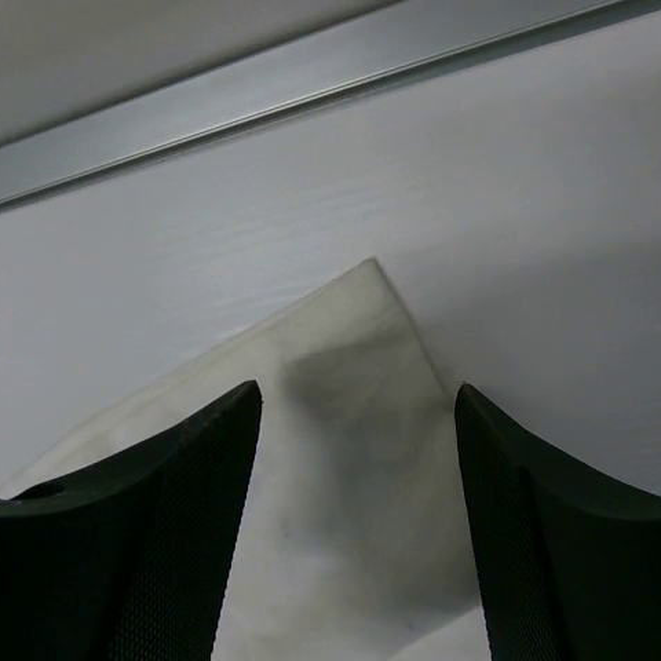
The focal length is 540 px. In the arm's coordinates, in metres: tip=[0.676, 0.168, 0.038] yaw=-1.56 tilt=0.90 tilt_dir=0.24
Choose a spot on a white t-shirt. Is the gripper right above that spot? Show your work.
White t-shirt: pixel (338, 455)
Spot straight below the gripper: (368, 390)
Error right in the picture ≈ -0.010 m
Error up in the picture ≈ -0.020 m
Picture right, in the arm's axes = (cos(yaw), sin(yaw)) = (cos(-1.56), sin(-1.56)) = (0.011, -1.000)
Picture up, in the arm's axes = (-sin(yaw), cos(yaw)) = (1.000, 0.011)
Move = error right × picture right + error up × picture up = -0.010 × (0.011, -1.000) + (-0.020) × (1.000, 0.011) = (-0.020, 0.010) m
Goal = tip + move = (0.676, 0.168) + (-0.020, 0.010) = (0.656, 0.178) m
Distance to move = √((-0.020)² + 0.010²) = 0.022 m
Lined up (within 0.02 m)? 0.022 ≥ 0.02, so no
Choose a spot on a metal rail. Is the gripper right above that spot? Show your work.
Metal rail: pixel (269, 97)
Spot straight below the gripper: (368, 390)
Error right in the picture ≈ -0.032 m
Error up in the picture ≈ 0.089 m
Picture right, in the arm's axes = (cos(yaw), sin(yaw)) = (cos(-1.56), sin(-1.56)) = (0.011, -1.000)
Picture up, in the arm's axes = (-sin(yaw), cos(yaw)) = (1.000, 0.011)
Move = error right × picture right + error up × picture up = -0.032 × (0.011, -1.000) + 0.089 × (1.000, 0.011) = (0.089, 0.033) m
Goal = tip + move = (0.676, 0.168) + (0.089, 0.033) = (0.765, 0.201) m
Distance to move = √(0.089² + 0.033²) = 0.095 m
Lined up (within 0.02 m)? 0.095 ≥ 0.02, so no
